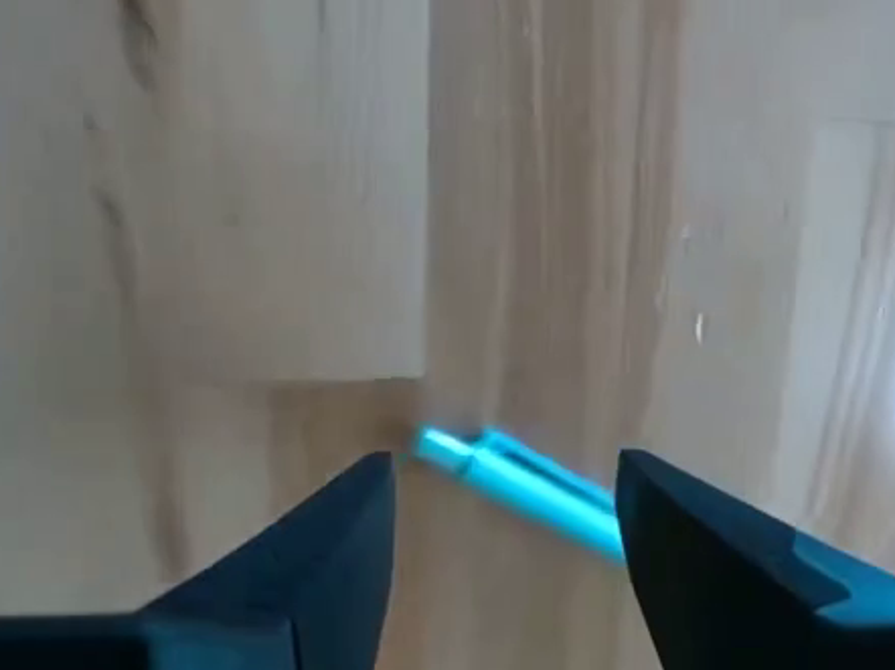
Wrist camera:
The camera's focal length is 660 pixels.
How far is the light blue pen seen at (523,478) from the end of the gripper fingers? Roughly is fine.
Measured from the fingertips, the light blue pen seen at (523,478) is 3 centimeters away.
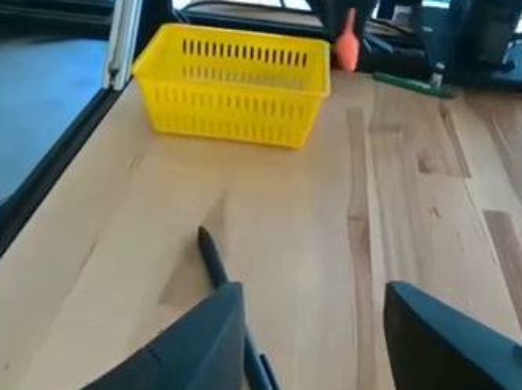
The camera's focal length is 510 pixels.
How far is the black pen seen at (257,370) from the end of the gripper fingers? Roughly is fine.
Measured from the fingertips, the black pen seen at (257,370) is 16 centimeters away.
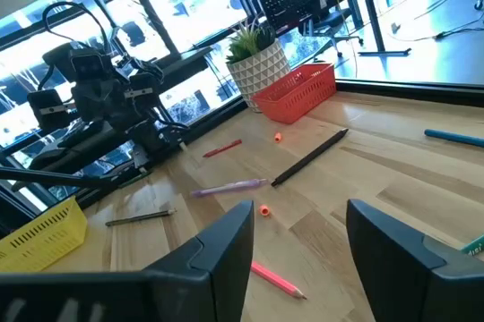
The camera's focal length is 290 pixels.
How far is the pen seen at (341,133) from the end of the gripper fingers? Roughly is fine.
Measured from the fingertips, the pen seen at (341,133) is 34 centimeters away.
